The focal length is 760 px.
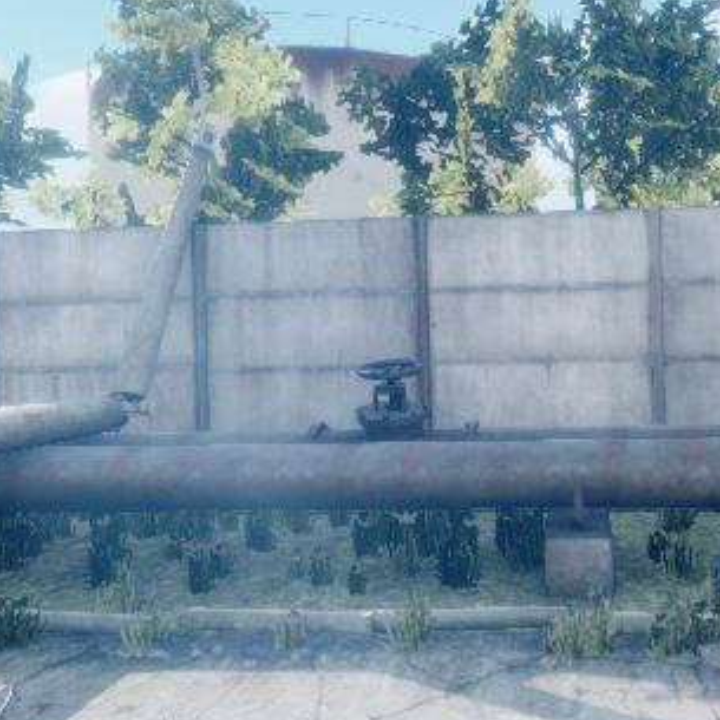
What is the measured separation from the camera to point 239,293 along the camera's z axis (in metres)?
10.2

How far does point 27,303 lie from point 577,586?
8.18 metres

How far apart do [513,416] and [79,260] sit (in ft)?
19.8

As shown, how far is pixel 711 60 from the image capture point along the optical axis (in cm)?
1163

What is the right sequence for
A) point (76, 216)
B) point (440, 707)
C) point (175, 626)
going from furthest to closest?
1. point (76, 216)
2. point (175, 626)
3. point (440, 707)

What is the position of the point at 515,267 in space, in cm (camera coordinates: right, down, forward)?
(197, -116, 917)

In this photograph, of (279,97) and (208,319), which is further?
(279,97)

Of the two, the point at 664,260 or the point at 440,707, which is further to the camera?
the point at 664,260

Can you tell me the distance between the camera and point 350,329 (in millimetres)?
9831

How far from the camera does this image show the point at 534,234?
908 cm

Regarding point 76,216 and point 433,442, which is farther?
point 76,216

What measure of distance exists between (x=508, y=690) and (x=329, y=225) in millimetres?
6489

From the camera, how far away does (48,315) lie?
10944 mm

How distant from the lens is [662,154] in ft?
43.7

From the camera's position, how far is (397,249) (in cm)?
962

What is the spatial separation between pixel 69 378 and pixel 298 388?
3063 mm

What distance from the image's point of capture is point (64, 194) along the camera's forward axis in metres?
16.5

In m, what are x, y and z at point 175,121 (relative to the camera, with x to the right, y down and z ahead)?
(-3.49, -4.80, 15.97)

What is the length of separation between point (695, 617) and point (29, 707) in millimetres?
4358

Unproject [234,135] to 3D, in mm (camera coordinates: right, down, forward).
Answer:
(-2220, -4281, 14914)

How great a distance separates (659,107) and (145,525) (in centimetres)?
1027

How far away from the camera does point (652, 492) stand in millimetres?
6019

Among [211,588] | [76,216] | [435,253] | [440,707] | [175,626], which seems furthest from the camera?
[76,216]
